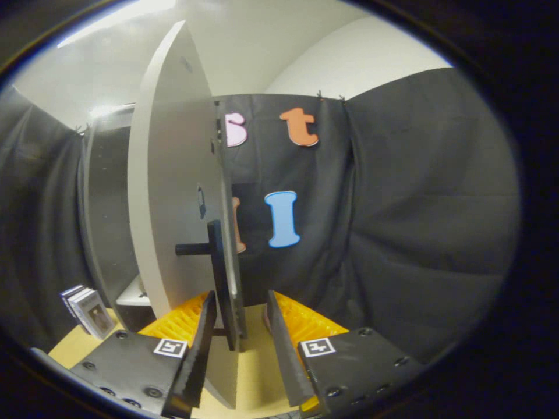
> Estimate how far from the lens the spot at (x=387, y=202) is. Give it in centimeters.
83.0 cm
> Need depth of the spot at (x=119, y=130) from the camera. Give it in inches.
14.2 in
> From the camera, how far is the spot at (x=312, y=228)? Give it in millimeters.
986 mm
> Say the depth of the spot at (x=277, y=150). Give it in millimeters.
926 mm
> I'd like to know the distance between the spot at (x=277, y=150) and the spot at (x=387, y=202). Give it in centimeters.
61.9 cm
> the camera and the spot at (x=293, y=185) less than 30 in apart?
No
